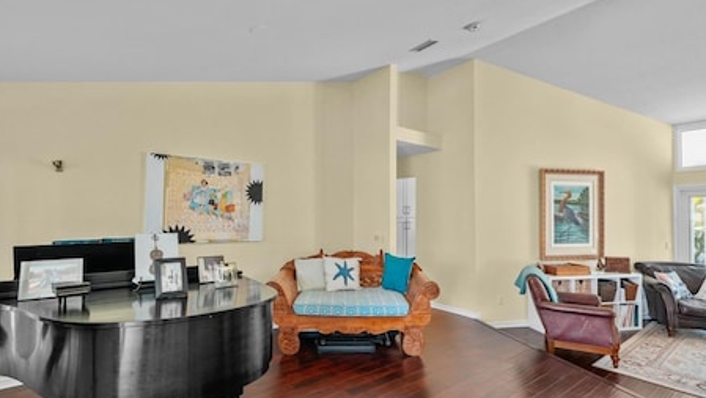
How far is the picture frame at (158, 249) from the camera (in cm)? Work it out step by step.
Opposite edges: (150, 233), (150, 282)
Actual size ≈ 32.0 cm
Apparent size = 282 - 233 = 49 px
Focal length ≈ 360 px
Depth = focal length * actual size / apparent size = 360 * 32.0 / 49 = 235.1 cm
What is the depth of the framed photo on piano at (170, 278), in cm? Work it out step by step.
Opposite edges: (170, 257), (170, 298)
Actual size ≈ 23.4 cm
Apparent size = 298 - 257 = 41 px
Depth = focal length * actual size / apparent size = 360 * 23.4 / 41 = 205.5 cm
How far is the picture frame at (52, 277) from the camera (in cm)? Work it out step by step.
Opposite edges: (18, 281), (84, 276)
Actual size ≈ 35.6 cm
Apparent size = sqrt((84 - 18)^2 + (281 - 276)^2) = 66 px
Depth = focal length * actual size / apparent size = 360 * 35.6 / 66 = 194.2 cm
